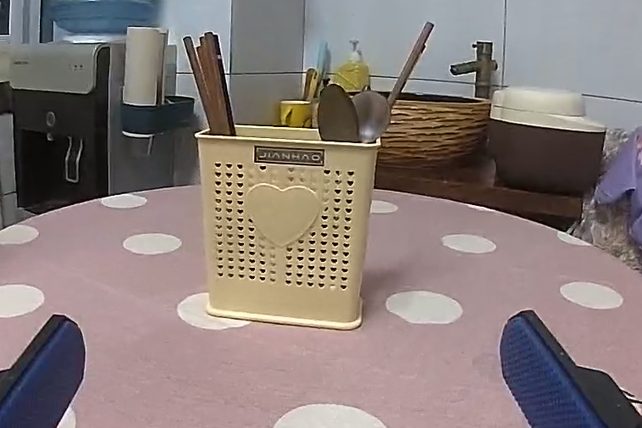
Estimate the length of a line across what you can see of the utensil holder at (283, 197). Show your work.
Real size: about 13.0 cm
Opposite edges: (204, 217), (367, 233)
Apparent size = sqrt((367 - 204)^2 + (233 - 217)^2) = 164 px
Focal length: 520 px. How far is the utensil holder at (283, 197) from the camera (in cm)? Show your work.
Depth = focal length * real size / apparent size = 520 * 13.0 / 164 = 41.2 cm
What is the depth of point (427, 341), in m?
0.395
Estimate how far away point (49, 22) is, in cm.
127.3
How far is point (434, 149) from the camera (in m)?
1.041
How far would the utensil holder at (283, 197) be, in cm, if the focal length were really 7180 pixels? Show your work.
Depth = focal length * real size / apparent size = 7180 * 13.0 / 164 = 569.1 cm
